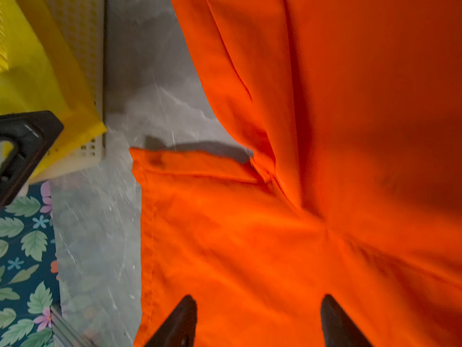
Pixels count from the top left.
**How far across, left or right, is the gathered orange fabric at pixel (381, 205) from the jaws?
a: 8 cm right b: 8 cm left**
a

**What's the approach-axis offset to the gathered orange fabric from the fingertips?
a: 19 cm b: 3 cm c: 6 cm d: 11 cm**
c

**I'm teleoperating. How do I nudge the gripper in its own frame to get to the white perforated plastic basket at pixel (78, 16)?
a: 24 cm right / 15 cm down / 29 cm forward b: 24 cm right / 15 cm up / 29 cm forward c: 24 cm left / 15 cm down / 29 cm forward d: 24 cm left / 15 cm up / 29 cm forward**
d

